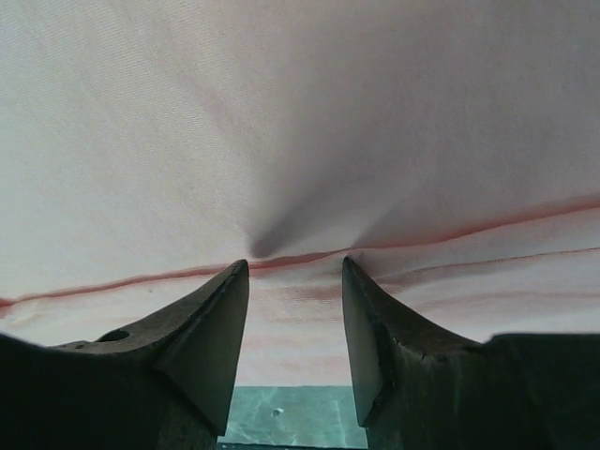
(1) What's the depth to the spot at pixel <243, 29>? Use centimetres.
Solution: Approximately 9.6 centimetres.
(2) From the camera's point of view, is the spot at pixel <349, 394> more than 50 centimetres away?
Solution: no
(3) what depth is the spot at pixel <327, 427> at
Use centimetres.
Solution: Estimated at 27.8 centimetres.
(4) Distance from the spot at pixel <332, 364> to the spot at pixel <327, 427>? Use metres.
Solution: Looks like 0.106 metres.
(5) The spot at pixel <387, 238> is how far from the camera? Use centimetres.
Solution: Roughly 13.3 centimetres.
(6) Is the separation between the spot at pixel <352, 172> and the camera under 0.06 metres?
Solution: no
